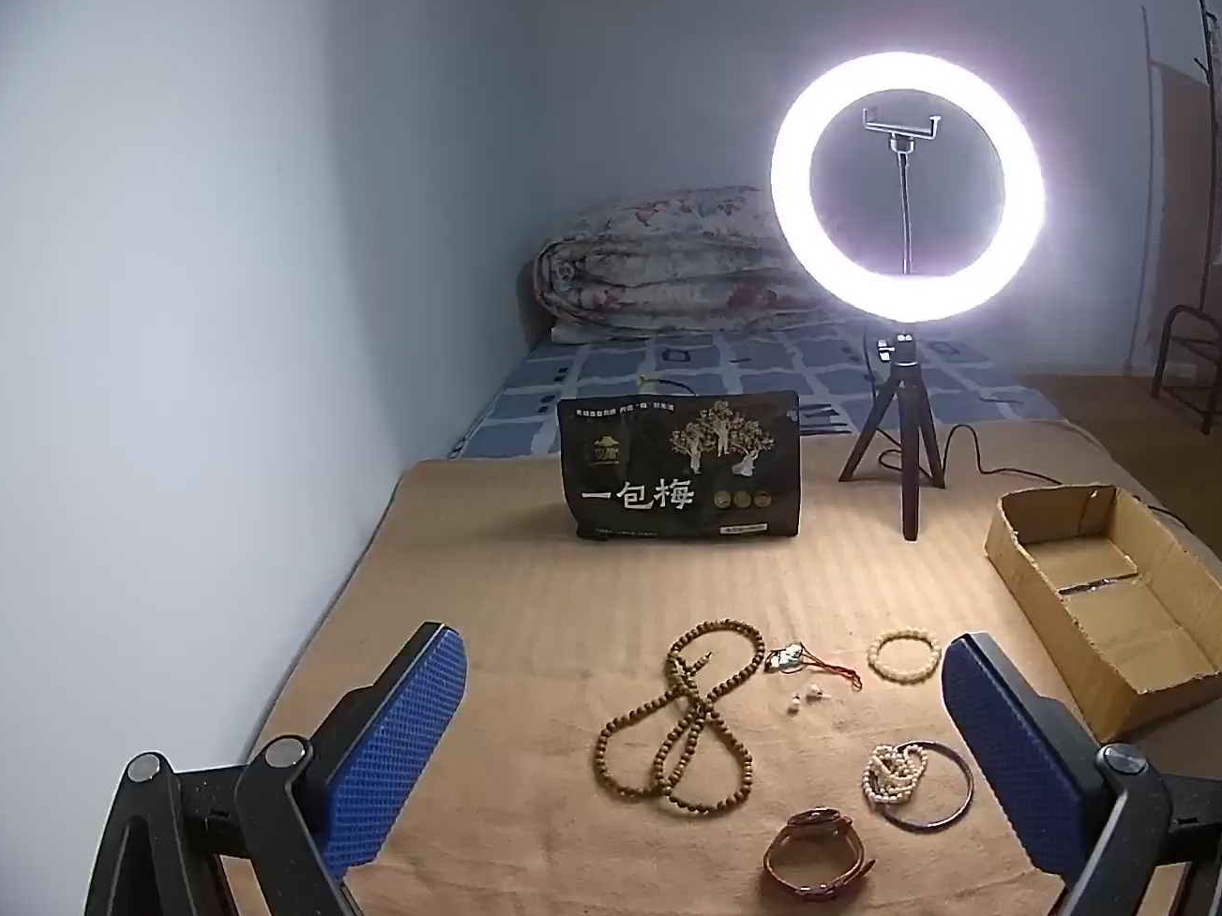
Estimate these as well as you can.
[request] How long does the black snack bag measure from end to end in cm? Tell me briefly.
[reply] It measures roughly 23.8 centimeters.
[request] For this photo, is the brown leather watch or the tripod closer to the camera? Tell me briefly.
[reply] Should be the brown leather watch.
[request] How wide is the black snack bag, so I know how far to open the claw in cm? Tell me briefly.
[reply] Probably around 14.4 centimeters.
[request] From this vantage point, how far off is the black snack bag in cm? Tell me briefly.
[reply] 57.1 centimeters, roughly.
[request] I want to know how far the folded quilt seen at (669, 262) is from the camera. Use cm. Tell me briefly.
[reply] 123.7 centimeters from the camera.
